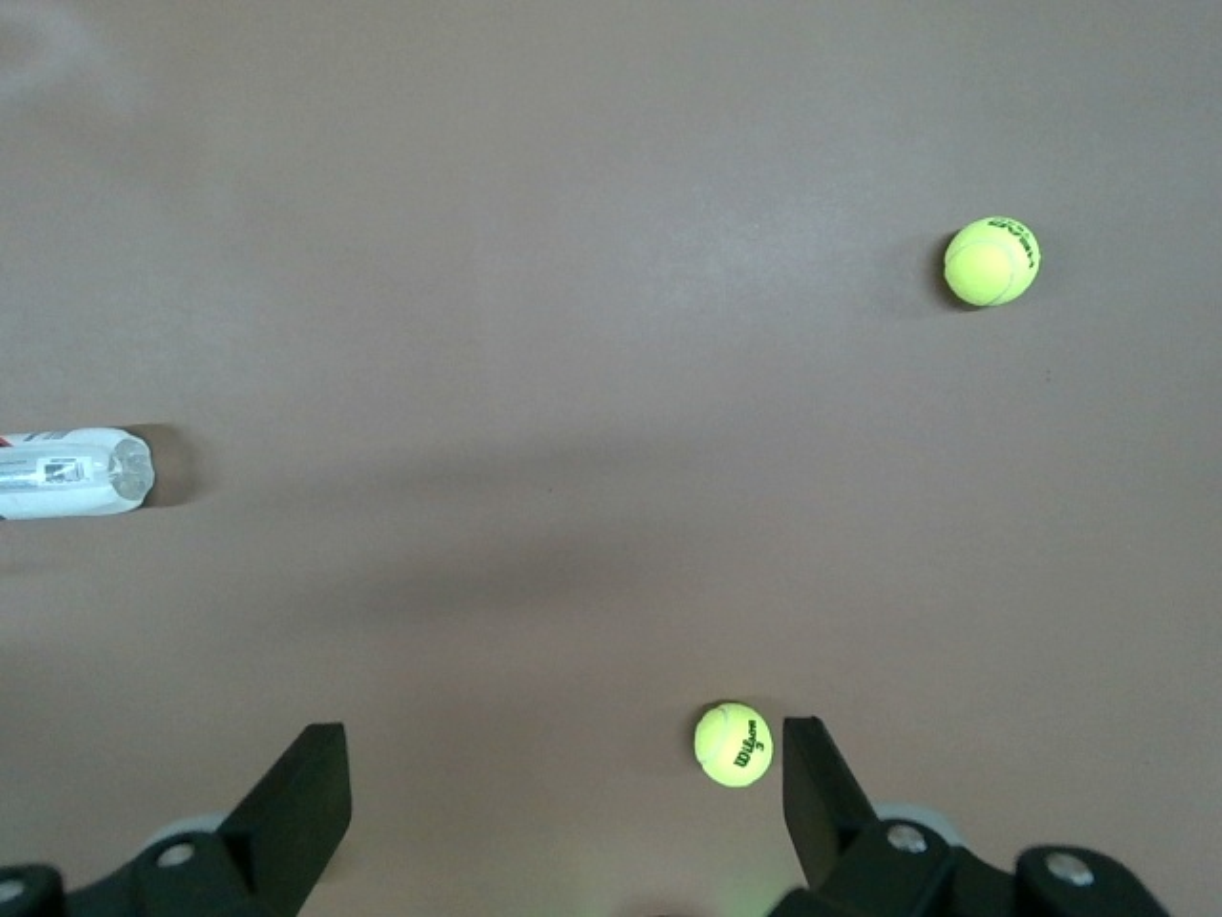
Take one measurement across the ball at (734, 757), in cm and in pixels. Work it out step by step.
Actual size ≈ 7.0 cm
Edge pixels: (734, 702), (734, 788)
Apparent size = 788 - 702 = 86 px
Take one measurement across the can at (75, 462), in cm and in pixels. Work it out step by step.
Actual size ≈ 7.2 cm
Edge pixels: (74, 431), (79, 515)
Apparent size = sqrt((79 - 74)^2 + (515 - 431)^2) = 84 px
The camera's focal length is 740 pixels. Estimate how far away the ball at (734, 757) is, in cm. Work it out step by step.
Depth = focal length * actual size / apparent size = 740 * 7.0 / 86 = 60.2 cm
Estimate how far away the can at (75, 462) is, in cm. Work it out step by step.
Depth = focal length * actual size / apparent size = 740 * 7.2 / 84 = 63.4 cm
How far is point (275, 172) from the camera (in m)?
0.612
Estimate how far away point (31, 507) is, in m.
0.628
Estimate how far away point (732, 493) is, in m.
0.645
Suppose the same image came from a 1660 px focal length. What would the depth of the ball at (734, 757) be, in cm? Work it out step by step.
Depth = focal length * actual size / apparent size = 1660 * 7.0 / 86 = 135.1 cm
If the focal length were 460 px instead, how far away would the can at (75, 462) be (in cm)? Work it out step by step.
Depth = focal length * actual size / apparent size = 460 * 7.2 / 84 = 39.4 cm
